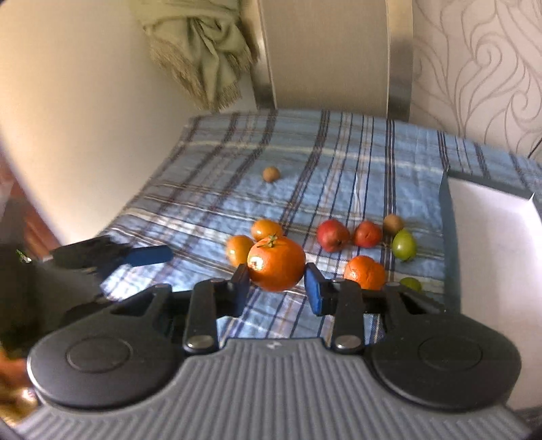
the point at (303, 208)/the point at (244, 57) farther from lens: the point at (244, 57)
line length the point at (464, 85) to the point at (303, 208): 51 centimeters
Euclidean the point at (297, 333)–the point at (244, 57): 57 centimeters
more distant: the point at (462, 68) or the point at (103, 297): the point at (462, 68)
